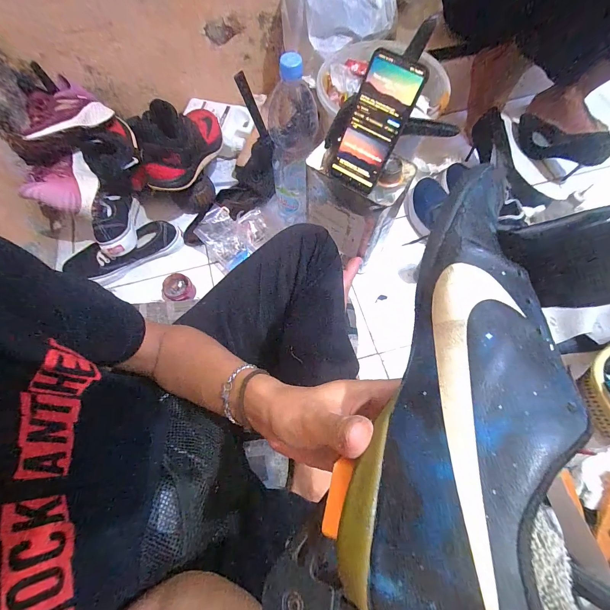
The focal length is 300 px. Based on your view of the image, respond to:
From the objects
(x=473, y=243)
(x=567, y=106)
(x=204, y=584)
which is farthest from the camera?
(x=567, y=106)

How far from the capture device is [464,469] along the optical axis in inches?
4.67

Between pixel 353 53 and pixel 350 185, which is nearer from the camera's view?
pixel 350 185

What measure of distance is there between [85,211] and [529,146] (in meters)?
1.055

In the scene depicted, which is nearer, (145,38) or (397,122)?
(397,122)

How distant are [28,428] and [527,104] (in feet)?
4.217

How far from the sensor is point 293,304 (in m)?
0.474

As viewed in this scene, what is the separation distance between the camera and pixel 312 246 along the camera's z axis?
1.554 ft

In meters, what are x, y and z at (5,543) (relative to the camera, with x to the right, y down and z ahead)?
(-0.188, 0.150, 0.190)

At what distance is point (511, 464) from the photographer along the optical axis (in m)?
0.115

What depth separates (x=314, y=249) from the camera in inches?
18.68

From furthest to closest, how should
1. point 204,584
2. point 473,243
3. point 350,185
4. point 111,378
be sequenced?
point 350,185 → point 111,378 → point 204,584 → point 473,243

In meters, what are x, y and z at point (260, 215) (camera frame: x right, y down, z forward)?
(-0.102, -0.206, 0.694)

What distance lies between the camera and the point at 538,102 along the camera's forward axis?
82.8 cm

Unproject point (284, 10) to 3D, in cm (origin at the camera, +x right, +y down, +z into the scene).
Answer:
(-4.5, -63.7, 65.4)

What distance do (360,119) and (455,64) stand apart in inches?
22.39

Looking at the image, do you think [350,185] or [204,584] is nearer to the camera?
[204,584]

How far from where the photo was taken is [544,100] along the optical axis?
810 millimetres

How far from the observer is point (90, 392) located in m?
0.326

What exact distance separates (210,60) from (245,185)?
0.971 feet

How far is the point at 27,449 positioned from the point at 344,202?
0.486 metres

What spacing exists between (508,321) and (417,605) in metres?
0.124

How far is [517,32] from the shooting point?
692 mm
